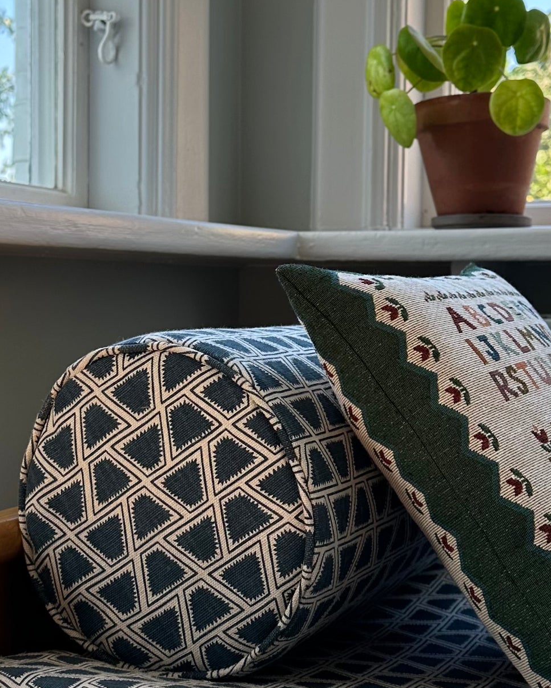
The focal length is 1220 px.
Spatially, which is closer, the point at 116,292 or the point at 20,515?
the point at 20,515

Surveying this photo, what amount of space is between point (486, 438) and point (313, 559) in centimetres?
15

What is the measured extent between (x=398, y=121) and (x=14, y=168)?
536mm

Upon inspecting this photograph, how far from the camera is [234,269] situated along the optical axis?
2015 millimetres

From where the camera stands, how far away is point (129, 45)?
5.58 feet

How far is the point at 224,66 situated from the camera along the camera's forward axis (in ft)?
6.43

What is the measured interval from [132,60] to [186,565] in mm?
1000

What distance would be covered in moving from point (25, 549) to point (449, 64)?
0.98 metres

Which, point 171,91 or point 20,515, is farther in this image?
point 171,91

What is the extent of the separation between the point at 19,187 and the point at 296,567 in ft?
2.86

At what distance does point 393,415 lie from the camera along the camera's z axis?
0.87 meters

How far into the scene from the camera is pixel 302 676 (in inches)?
36.5

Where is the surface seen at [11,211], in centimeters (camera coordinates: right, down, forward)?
(-24, -12, 110)

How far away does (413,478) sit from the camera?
2.82 feet

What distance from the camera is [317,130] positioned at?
193 centimetres

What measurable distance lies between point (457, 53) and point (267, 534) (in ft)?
3.15

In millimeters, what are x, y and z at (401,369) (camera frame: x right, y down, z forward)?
(89, 18, 872)

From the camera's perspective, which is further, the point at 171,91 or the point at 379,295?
the point at 171,91

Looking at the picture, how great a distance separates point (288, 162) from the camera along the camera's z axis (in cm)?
198

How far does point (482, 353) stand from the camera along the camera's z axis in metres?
0.92

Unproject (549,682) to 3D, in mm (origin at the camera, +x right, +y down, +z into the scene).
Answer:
(182, 225, 829)
